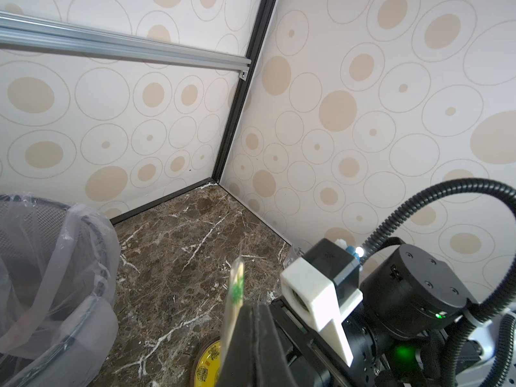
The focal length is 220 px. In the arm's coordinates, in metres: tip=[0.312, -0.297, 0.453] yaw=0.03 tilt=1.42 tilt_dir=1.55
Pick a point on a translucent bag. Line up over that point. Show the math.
Translucent bag: at (33, 254)
Where the gripper would land: below the picture
Gap right in the picture: about -0.253 m
Gap up in the picture: about 0.160 m
Picture right, in the arm's axes = (cos(yaw), sin(yaw)) = (cos(0.03), sin(0.03)) = (1.000, 0.030)
Picture up, in the arm's axes = (-sin(yaw), cos(yaw)) = (-0.030, 1.000)
Move = gap right * picture right + gap up * picture up = -0.253 * (1.000, 0.030) + 0.160 * (-0.030, 1.000) = (-0.258, 0.152) m
Target = tip + move = (0.312, -0.297) + (-0.258, 0.152) = (0.054, -0.145) m
Length of the move = sqrt((-0.258)^2 + 0.152^2) = 0.299 m
Already lined up (within 0.02 m)? 0.299 >= 0.02, so no
